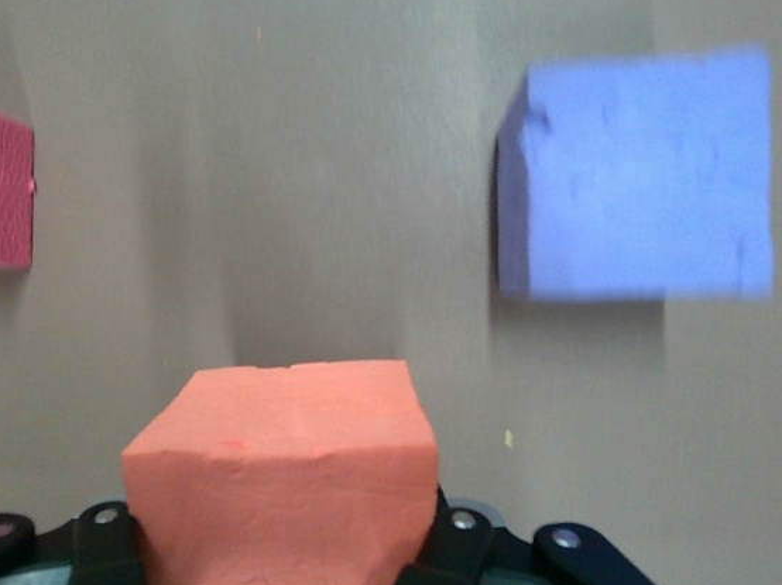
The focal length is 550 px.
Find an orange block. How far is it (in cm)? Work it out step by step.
Location: (281, 485)
Edge pixels: (129, 498), (437, 482)
Span in pixels = √((437 - 129)² + (498 - 482)²) = 308 px
Real span ≈ 6.2 cm
Depth = focal length × real span / span in pixels = 550 × 6.2 / 308 = 11.1 cm
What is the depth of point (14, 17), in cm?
23.5
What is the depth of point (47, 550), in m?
0.11
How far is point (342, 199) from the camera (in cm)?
21.1
